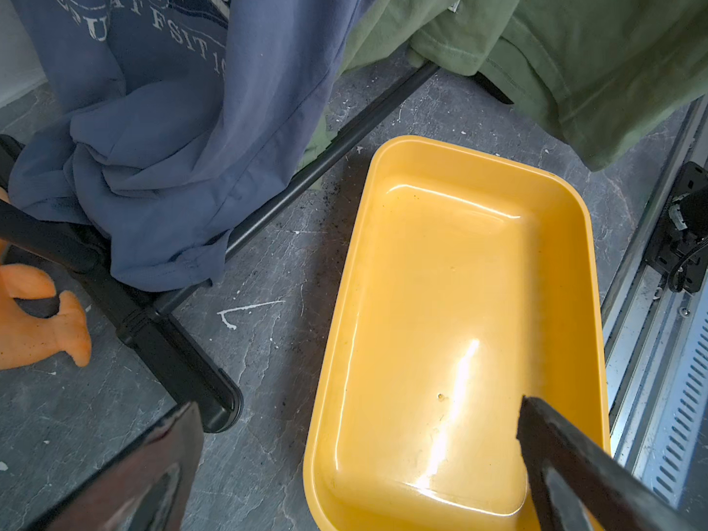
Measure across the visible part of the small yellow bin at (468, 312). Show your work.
Physical size ≈ 24.6 cm
Edge pixels: (330, 330), (605, 387)
Apparent size = √((605 − 330)² + (387 − 330)²) = 281 px
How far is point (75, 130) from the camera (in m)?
0.288
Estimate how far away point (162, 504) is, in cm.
8.1
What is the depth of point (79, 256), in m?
0.288
